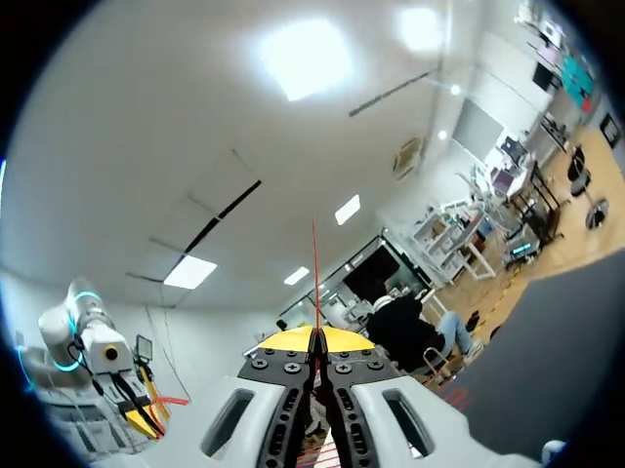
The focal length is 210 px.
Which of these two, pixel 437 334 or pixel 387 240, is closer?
pixel 437 334

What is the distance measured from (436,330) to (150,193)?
96.52 inches

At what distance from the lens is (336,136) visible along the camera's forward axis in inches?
87.43

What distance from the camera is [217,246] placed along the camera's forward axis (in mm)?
2355

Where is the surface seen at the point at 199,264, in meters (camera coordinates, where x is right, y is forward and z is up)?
(-1.522, 2.327, -0.338)

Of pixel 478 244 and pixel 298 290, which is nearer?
pixel 478 244

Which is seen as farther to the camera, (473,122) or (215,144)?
(473,122)

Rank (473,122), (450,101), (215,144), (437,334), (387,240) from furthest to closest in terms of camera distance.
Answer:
(387,240), (473,122), (450,101), (215,144), (437,334)

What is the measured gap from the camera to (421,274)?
522.9 cm

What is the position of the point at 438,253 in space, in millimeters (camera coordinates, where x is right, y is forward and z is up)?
(2714, 4057, -327)

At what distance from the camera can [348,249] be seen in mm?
6093

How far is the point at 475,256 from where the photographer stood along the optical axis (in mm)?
3522

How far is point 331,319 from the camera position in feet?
17.918

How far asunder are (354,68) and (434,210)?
394.7cm

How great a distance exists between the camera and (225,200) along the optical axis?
190.9 centimetres

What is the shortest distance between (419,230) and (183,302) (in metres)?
4.928

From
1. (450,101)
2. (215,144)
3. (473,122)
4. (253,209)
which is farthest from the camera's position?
(473,122)

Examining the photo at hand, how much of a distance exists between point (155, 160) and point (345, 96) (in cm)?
186.7

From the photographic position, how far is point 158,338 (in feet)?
6.105

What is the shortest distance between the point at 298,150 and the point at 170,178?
1.309 metres

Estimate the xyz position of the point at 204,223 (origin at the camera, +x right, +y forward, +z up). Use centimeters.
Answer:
(-119.2, 193.2, 15.5)

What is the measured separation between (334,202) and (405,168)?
6.869 ft

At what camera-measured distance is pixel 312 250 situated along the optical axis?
4.433 meters
